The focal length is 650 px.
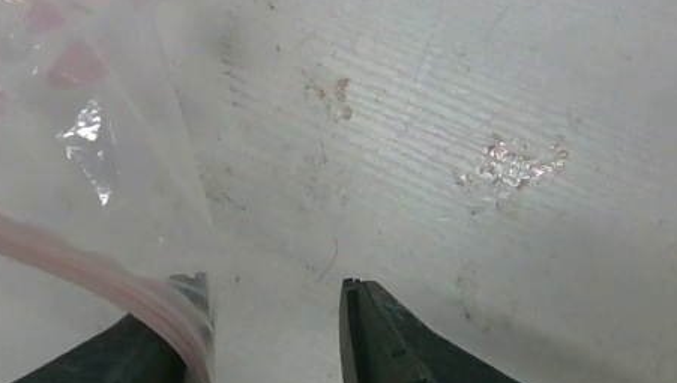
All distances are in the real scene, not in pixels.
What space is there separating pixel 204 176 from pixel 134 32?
69 mm

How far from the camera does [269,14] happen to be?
0.840ft

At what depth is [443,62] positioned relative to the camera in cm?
23.8

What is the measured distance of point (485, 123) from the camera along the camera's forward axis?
23.3 centimetres

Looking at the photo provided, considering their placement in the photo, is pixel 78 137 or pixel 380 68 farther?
pixel 78 137

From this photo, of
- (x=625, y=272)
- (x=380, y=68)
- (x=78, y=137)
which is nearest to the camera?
(x=625, y=272)

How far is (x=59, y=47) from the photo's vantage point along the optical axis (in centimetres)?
27.3

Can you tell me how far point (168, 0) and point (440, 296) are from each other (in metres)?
0.162

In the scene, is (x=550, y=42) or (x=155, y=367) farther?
(x=550, y=42)

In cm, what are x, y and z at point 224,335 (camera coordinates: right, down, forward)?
(-4.6, 5.7, 25.5)

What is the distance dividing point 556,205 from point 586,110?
0.108 feet

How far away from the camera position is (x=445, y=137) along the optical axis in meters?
0.236

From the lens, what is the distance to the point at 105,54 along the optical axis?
0.880 ft

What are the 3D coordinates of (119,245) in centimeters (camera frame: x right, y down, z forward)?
(-9.1, 2.2, 26.2)

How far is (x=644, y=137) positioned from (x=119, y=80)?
198 millimetres

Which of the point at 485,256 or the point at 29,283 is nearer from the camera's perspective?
the point at 485,256

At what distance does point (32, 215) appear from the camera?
10.70 inches

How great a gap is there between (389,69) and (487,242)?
71 mm

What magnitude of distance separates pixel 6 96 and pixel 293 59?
13.2 cm

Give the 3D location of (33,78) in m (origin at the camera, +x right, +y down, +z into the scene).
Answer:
(-0.133, -0.049, 0.275)

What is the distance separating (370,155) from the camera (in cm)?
24.3

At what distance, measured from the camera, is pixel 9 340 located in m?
0.281

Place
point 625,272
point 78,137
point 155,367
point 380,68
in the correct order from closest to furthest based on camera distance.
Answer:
1. point 155,367
2. point 625,272
3. point 380,68
4. point 78,137
